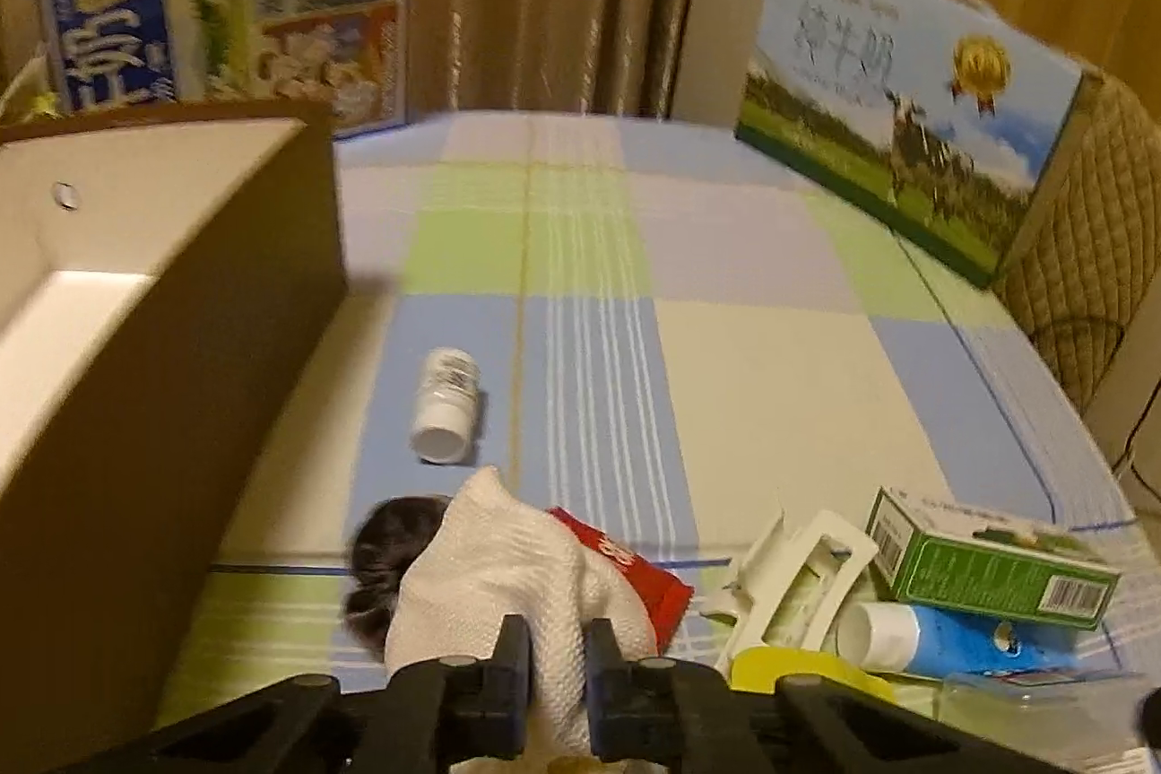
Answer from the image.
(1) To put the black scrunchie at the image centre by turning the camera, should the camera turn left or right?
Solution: left
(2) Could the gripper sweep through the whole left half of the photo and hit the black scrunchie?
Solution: yes
